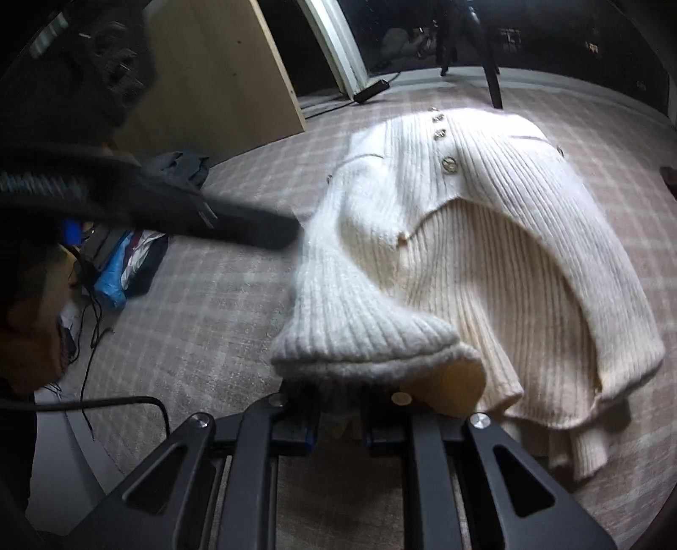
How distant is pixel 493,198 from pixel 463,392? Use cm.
about 9.1 centimeters
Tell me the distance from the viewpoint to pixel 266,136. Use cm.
about 39.9 centimeters
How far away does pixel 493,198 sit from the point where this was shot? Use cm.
about 10.7 centimeters
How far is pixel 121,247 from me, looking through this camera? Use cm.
about 28.7 centimeters
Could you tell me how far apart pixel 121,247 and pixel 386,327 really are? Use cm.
about 40.6 centimeters
